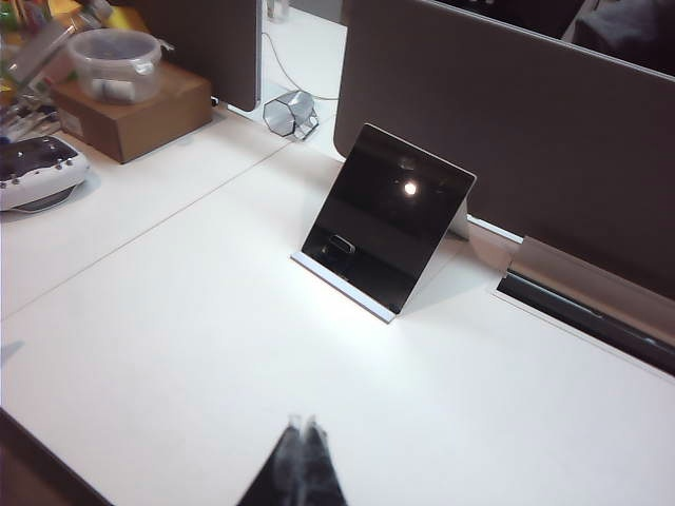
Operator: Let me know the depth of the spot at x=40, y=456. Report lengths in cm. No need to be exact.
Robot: 51 centimetres
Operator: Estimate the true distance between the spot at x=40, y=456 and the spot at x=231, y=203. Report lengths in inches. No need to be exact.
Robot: 19 inches
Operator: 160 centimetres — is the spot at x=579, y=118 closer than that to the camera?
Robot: yes
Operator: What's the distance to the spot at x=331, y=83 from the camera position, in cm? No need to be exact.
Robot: 129 centimetres
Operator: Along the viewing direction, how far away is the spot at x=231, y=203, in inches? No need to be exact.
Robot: 34 inches
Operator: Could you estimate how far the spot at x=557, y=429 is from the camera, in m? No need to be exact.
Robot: 0.61 metres
